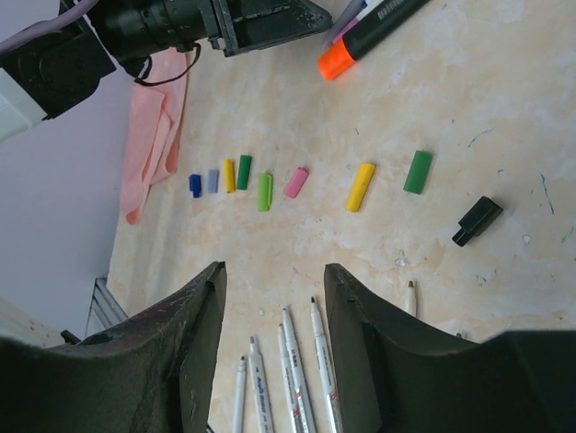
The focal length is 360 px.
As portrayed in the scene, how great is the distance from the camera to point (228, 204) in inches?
17.76

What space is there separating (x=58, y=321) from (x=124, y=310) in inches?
9.59

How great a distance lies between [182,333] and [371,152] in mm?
252

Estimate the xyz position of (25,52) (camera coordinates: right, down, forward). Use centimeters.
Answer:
(-21.0, -13.1, 28.5)

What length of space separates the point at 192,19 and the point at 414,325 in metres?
0.32

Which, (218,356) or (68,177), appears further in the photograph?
(68,177)

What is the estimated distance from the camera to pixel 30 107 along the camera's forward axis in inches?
11.95

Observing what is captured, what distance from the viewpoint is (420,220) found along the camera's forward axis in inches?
10.33

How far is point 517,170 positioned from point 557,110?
0.128 feet

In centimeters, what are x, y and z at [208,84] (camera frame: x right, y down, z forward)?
(-11.7, -19.4, 52.9)

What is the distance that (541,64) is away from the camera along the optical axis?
8.53 inches

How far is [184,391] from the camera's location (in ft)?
0.26

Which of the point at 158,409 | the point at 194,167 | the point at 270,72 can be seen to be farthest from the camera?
the point at 194,167

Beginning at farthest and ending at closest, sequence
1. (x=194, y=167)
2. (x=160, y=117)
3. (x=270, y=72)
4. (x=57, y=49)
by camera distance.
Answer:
1. (x=160, y=117)
2. (x=194, y=167)
3. (x=270, y=72)
4. (x=57, y=49)

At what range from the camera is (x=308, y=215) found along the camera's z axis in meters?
0.35

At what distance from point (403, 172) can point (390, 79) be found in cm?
8.1

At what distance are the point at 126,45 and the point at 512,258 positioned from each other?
35.5 cm

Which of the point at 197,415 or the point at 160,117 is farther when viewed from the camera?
the point at 160,117

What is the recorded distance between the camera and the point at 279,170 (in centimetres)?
38.7

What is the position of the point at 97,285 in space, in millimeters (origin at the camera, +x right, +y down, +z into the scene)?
(-434, 156, 811)

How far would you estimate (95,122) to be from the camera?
0.75 m

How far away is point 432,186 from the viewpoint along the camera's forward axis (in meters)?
0.26

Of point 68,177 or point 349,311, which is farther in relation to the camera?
point 68,177
